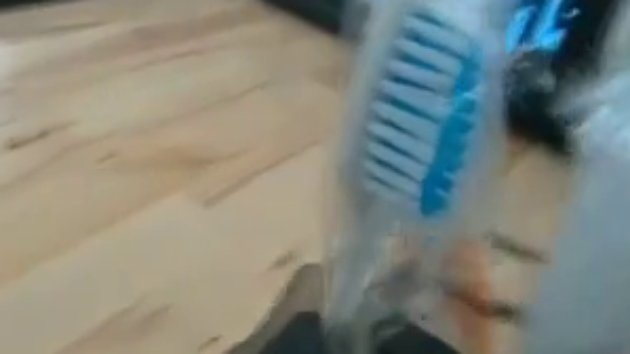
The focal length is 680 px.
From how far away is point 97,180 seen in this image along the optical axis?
0.363m

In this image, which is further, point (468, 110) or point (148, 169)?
point (148, 169)

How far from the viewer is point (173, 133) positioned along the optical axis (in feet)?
1.400

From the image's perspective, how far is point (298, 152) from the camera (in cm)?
45.3

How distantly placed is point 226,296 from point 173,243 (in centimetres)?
4.3

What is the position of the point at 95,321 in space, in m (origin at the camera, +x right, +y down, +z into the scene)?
(-0.092, 0.061, 0.280)

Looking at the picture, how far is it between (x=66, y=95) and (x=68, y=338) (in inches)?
7.95

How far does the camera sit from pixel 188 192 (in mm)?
377

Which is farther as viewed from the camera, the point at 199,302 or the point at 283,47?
the point at 283,47

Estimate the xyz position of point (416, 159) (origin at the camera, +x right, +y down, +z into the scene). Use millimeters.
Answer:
(17, -3, 114)

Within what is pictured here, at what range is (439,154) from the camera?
0.113 metres

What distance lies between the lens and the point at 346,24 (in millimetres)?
665

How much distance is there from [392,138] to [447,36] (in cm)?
1.8

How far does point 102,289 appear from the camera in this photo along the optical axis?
11.67 inches

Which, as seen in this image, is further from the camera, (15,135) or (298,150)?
(298,150)

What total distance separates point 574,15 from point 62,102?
0.386m

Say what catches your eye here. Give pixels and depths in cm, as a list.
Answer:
- wrapped toothbrush (414, 129): 11.3 cm

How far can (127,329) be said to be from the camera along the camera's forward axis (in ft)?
0.926
